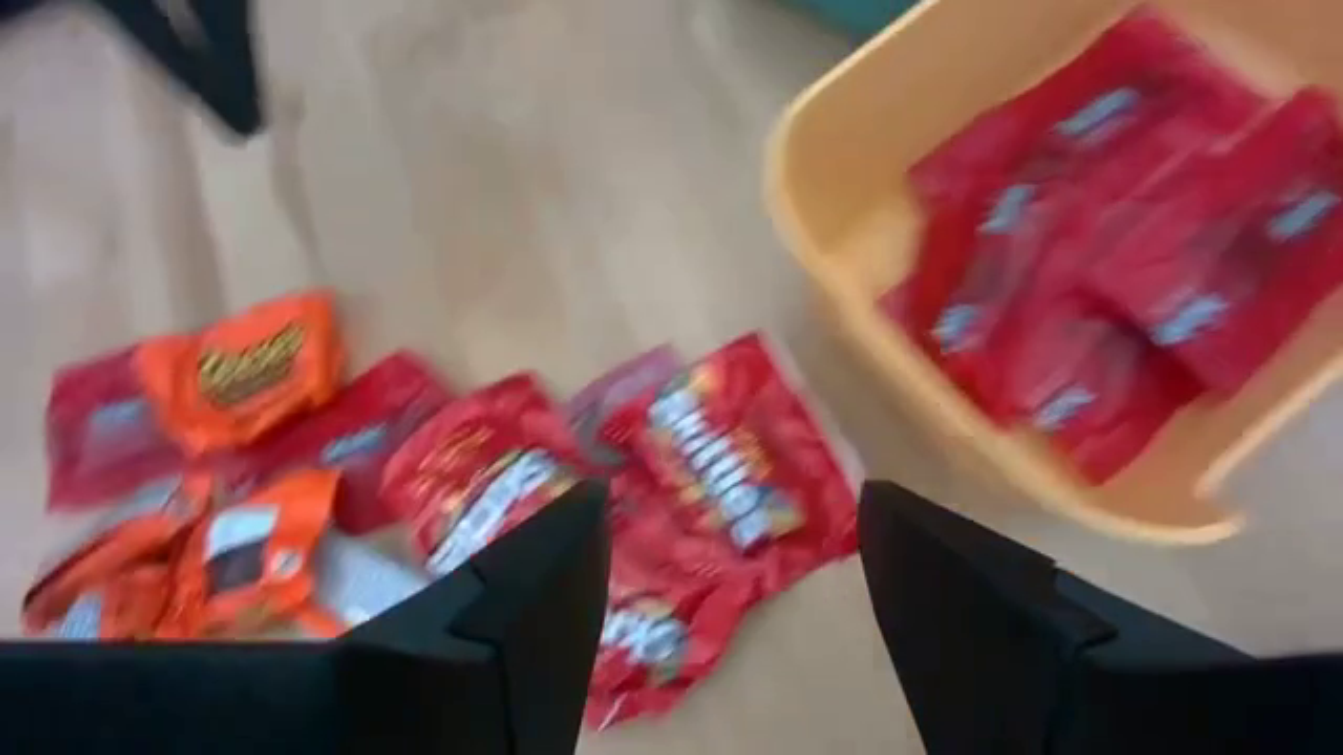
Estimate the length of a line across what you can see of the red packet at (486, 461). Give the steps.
True span ≈ 6.5 cm
Opposite edges: (404, 519), (557, 412)
Span in pixels = √((557 − 404)² + (519 − 412)²) = 187 px
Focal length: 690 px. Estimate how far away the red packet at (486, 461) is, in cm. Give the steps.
Depth = focal length × true span / span in pixels = 690 × 6.5 / 187 = 24.0 cm
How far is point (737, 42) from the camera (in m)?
0.287
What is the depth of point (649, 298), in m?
0.263
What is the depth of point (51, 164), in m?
0.343
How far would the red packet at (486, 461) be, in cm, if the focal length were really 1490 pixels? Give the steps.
Depth = focal length × true span / span in pixels = 1490 × 6.5 / 187 = 51.8 cm
